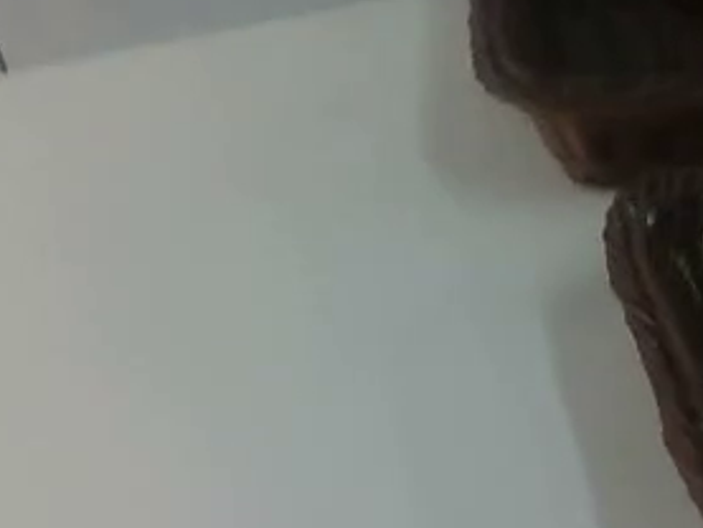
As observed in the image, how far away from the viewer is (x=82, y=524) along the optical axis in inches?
22.31

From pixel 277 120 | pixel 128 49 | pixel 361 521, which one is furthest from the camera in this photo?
pixel 128 49

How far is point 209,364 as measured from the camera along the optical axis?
2.029 ft

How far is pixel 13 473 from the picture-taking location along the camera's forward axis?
59.1 cm

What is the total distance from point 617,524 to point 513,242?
156 mm

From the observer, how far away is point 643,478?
538mm

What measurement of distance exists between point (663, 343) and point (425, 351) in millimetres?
127

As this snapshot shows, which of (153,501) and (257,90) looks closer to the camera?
(153,501)

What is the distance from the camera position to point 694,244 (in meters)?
0.564

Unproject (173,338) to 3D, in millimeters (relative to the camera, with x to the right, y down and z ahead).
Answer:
(-70, 30, 633)

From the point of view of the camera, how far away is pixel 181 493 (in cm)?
56.9

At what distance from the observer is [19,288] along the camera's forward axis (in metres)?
0.672

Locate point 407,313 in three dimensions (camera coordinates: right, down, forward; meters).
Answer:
(0.022, 0.020, 0.622)

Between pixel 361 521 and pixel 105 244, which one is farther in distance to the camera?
pixel 105 244

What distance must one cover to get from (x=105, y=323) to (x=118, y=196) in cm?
8.2

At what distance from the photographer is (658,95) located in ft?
1.939

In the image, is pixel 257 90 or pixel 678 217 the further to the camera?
pixel 257 90

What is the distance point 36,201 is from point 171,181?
0.194ft

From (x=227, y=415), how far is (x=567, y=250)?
154mm

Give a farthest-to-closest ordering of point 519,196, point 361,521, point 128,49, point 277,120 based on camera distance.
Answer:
point 128,49, point 277,120, point 519,196, point 361,521

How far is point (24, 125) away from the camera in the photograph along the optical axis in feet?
2.500

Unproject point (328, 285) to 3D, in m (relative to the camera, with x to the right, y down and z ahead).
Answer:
(-0.009, 0.009, 0.642)

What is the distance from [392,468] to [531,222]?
0.468 ft
